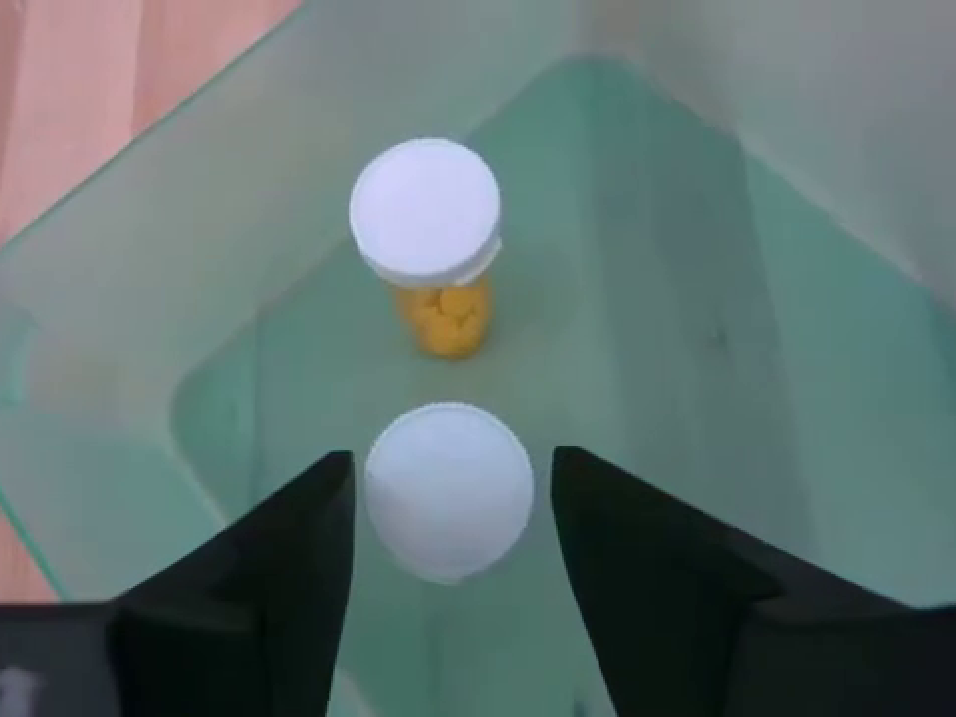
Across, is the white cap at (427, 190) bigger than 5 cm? No.
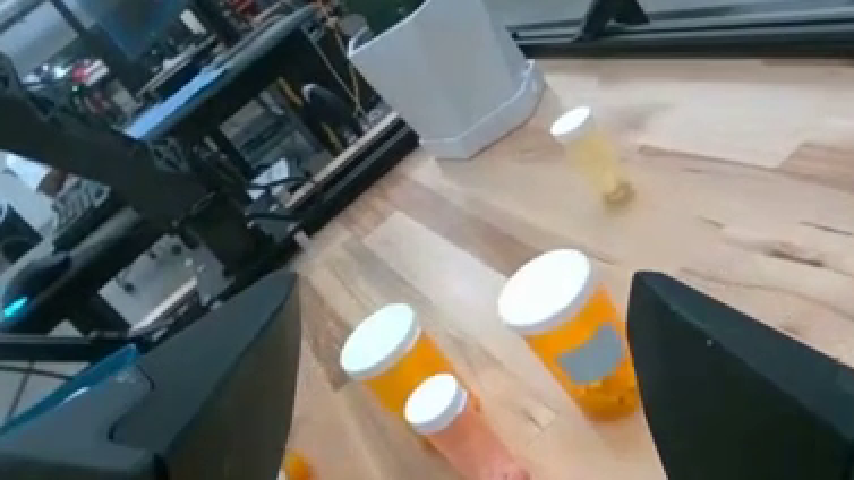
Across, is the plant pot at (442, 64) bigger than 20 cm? No.
